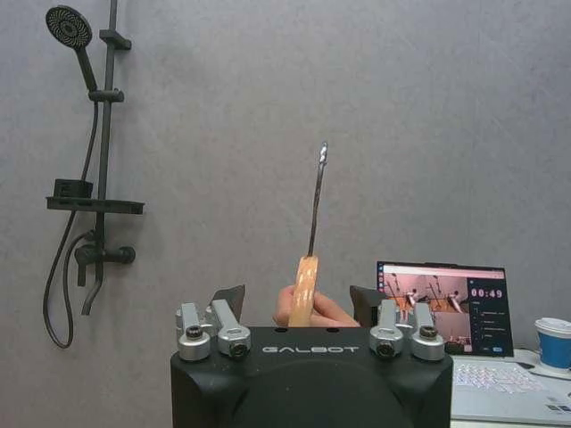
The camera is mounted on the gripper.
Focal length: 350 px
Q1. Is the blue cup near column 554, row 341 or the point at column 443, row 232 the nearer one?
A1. blue cup near column 554, row 341

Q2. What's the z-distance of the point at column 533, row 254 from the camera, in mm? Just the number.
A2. 1064

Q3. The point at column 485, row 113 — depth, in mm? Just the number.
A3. 1079

